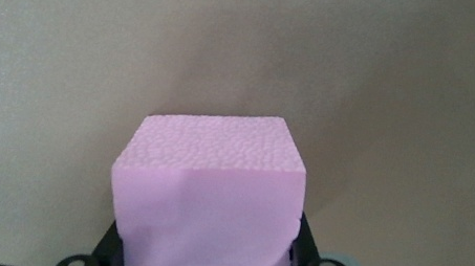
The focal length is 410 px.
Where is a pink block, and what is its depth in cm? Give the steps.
Pixel: (210, 187)
Opposite edges: (117, 225), (299, 225)
Apparent span = 299 - 117 = 182 px
Physical span: about 5.8 cm
Distance = focal length * physical span / apparent span = 410 * 5.8 / 182 = 13.1 cm
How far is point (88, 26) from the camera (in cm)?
16.4
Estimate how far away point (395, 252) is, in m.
0.216
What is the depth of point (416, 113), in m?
0.202
